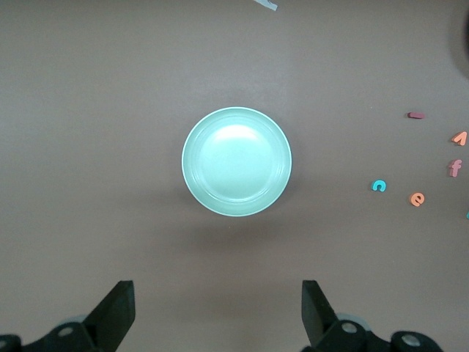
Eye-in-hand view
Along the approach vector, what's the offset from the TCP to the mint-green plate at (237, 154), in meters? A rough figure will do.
Around 0.37 meters to go.
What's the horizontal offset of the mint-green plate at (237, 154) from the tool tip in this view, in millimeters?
Roughly 10 millimeters right for the mint-green plate at (237, 154).
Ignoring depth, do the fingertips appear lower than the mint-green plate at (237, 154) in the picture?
Yes.
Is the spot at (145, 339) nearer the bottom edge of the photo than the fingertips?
Yes.
